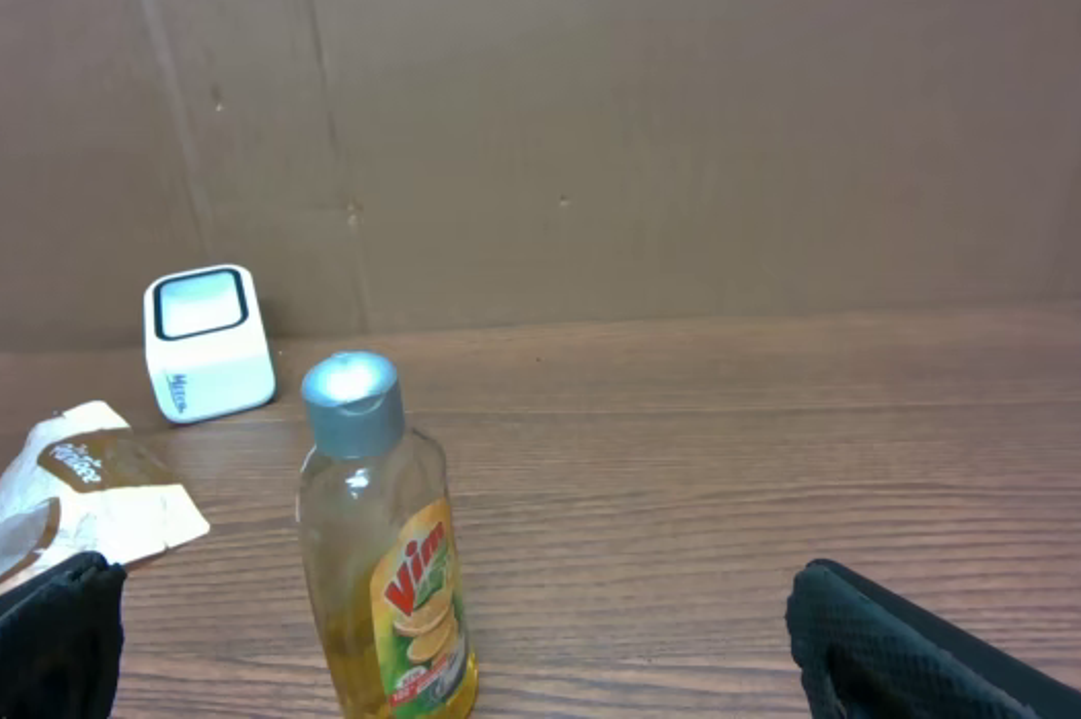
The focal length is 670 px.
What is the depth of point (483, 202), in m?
0.591
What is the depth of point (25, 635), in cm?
7.5
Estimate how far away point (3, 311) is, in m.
0.701
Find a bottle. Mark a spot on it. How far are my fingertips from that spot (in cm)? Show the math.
Where the fingertips would meet: pixel (472, 591), depth: about 9.5 cm
Bottle: pixel (381, 557), depth: about 22.6 cm
Ahead = object depth - fingertip depth = 22.6 - 9.5 = 13.1 cm
Right of the fingertips: about -3.1 cm
Down from the fingertips: about 3.7 cm
Straight-line distance = sqrt(ahead^2 + right^2 + down^2) = sqrt(13.1^2 + (-3.1)^2 + 3.7^2) = 14.0 cm
